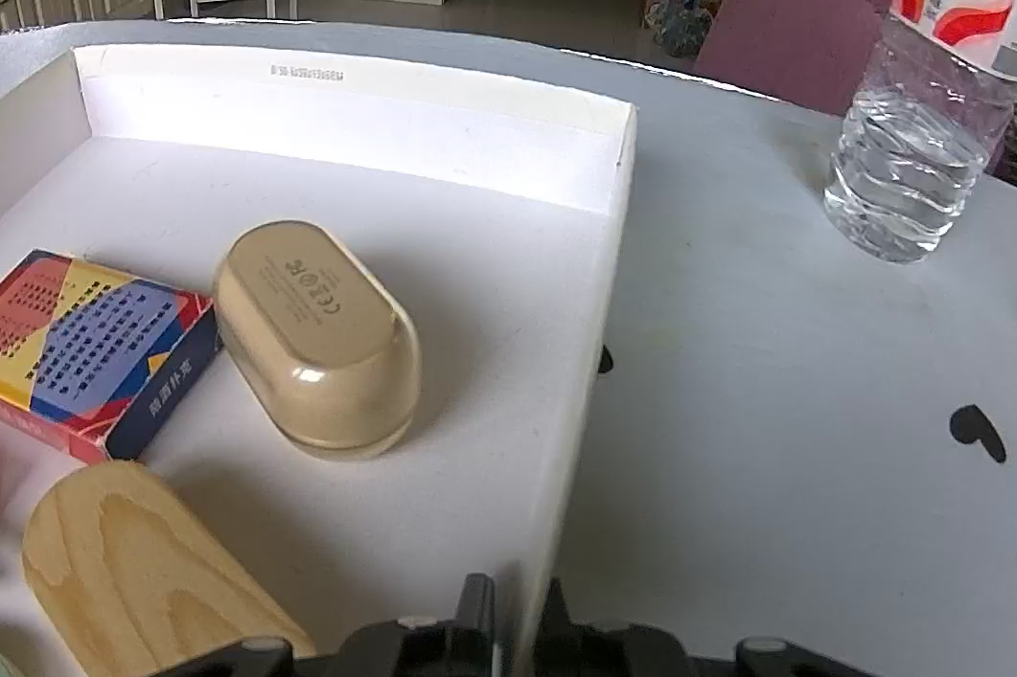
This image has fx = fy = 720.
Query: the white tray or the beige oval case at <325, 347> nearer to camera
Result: the beige oval case
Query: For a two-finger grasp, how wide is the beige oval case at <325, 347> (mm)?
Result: 42 millimeters
